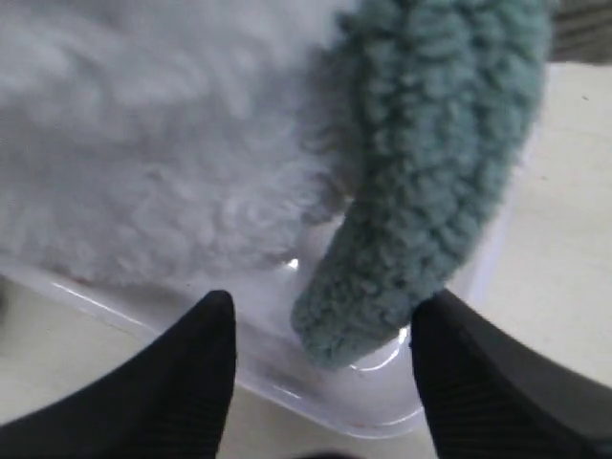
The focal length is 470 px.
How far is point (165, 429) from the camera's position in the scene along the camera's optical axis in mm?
69

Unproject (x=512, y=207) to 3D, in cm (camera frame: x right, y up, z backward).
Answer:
(8.2, 0.1, -18.8)

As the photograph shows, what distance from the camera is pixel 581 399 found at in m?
0.06

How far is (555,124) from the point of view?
0.20 m

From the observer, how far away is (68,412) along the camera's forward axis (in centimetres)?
6.5

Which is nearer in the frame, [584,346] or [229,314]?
[229,314]

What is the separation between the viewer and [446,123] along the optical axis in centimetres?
6.9

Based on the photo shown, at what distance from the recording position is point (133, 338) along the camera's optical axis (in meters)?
0.16

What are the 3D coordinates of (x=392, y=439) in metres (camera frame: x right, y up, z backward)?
(0.030, -0.079, -0.164)

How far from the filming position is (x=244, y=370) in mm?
162

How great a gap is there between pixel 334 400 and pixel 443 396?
74mm

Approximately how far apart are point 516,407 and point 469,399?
0.02 meters

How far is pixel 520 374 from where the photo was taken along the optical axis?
0.240 feet

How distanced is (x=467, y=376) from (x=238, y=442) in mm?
103

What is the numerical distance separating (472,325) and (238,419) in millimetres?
101

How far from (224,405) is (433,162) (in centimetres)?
7.1

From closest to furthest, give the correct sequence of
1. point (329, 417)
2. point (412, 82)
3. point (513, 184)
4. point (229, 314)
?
point (412, 82), point (229, 314), point (329, 417), point (513, 184)

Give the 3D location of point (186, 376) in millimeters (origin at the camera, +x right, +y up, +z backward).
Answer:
(-20, -28, -81)

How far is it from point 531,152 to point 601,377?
0.296ft

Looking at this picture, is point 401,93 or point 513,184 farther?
point 513,184

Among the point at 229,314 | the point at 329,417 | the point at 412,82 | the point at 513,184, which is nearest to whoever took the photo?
the point at 412,82

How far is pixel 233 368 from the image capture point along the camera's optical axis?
0.12 metres
